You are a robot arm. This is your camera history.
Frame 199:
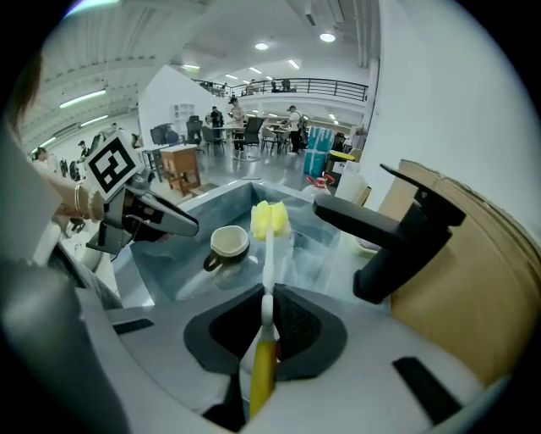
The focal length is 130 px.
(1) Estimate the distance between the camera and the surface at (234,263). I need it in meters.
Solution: Around 0.33 m
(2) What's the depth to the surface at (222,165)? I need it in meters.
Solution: Around 2.77 m
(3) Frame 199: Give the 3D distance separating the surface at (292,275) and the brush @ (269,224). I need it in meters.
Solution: Around 0.21 m
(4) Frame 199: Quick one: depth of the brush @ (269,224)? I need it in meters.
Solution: Around 0.17 m
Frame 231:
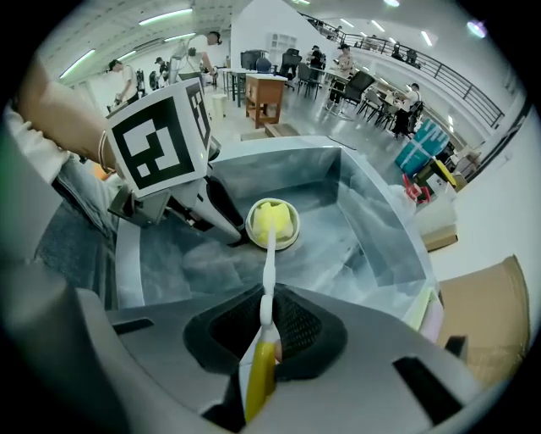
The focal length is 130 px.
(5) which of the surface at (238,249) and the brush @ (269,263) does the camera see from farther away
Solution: The surface at (238,249)
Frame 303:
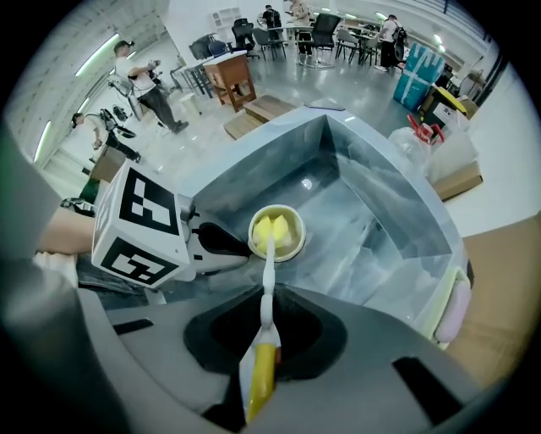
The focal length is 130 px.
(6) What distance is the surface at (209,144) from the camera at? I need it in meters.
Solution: Around 1.40 m
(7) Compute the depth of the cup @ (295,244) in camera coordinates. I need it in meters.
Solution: Around 0.20 m
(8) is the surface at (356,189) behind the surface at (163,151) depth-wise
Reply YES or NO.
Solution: NO
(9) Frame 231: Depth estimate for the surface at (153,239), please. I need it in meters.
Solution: Around 0.24 m
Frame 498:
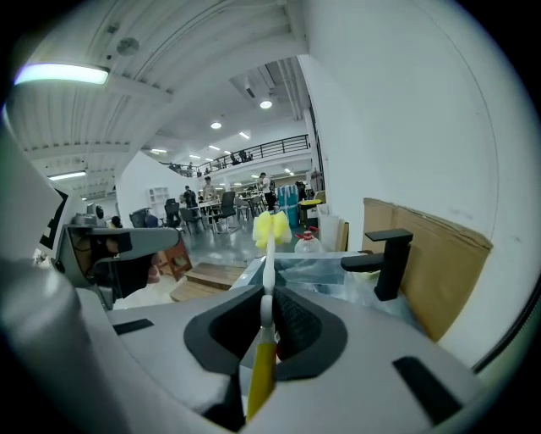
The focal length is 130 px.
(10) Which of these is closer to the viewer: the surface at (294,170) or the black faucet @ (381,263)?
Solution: The black faucet @ (381,263)
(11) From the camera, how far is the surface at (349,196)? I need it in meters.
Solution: Around 0.88 m
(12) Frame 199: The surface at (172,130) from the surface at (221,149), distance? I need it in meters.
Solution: Around 1.63 m
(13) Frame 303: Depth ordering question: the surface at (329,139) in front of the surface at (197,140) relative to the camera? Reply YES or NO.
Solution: YES
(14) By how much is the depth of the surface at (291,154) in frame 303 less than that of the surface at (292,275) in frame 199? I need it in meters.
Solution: 0.08 m
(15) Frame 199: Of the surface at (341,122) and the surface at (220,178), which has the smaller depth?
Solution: The surface at (220,178)
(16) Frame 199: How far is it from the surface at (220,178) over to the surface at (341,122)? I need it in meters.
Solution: Around 5.51 m
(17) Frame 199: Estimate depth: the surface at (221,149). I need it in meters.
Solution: Around 3.33 m
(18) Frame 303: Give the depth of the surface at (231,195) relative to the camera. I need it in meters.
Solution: Around 0.24 m
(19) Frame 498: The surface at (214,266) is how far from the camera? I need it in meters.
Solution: Around 1.76 m
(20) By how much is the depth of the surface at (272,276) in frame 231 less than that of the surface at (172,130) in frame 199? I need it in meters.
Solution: 2.57 m
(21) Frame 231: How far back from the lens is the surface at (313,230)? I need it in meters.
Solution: Around 0.29 m
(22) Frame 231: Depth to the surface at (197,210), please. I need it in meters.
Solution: Around 0.12 m
